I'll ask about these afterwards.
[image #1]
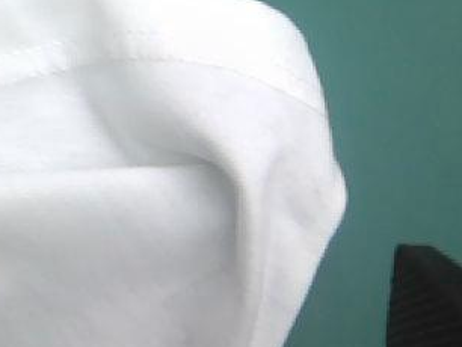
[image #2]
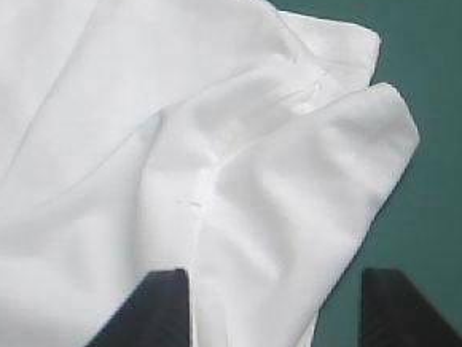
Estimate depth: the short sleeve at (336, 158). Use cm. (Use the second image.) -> around 37.7cm
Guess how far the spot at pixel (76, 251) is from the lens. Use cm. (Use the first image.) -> around 19.8cm
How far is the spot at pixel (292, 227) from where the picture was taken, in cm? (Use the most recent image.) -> around 36.2cm
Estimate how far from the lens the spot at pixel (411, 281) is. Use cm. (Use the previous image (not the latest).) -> around 11.5cm
